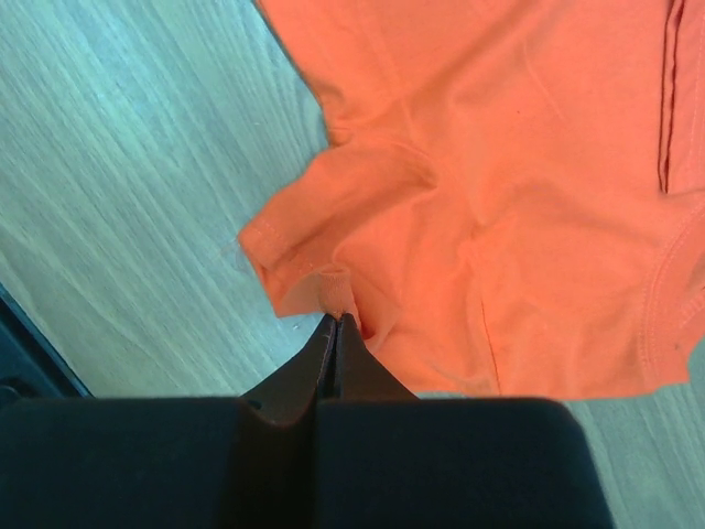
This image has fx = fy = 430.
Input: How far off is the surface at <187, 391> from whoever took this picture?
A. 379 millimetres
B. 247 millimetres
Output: B.
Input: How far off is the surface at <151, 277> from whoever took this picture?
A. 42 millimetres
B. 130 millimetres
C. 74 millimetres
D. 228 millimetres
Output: D.
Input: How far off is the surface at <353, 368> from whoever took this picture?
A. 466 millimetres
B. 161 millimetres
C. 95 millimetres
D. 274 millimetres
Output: C.
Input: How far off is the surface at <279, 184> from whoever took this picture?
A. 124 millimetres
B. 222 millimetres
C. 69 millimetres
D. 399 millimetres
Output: B.
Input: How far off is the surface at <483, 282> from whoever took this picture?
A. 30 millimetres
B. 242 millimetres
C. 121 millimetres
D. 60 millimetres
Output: B.
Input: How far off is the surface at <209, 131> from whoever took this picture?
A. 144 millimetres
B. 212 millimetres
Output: B.
